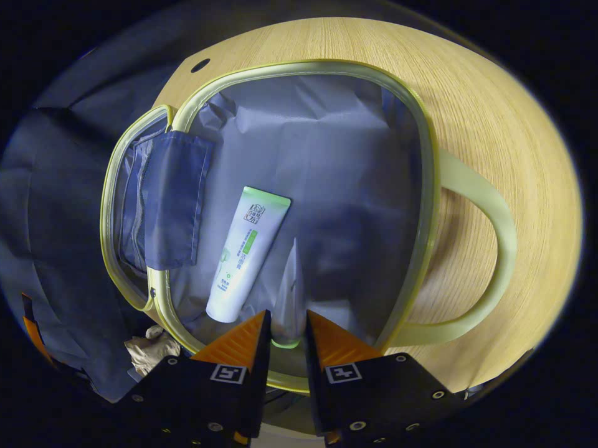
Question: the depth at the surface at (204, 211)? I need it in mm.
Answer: 193 mm, roughly.

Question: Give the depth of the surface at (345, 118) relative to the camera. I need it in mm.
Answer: It's roughly 152 mm from the lens.

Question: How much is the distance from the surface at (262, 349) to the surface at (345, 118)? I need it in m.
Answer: Straight line: 0.205 m.

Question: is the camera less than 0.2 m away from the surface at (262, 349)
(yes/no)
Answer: yes

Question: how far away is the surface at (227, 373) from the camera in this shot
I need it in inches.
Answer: Roughly 2.2 in from the viewpoint.

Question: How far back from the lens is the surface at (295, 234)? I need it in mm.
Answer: Its depth is about 178 mm.

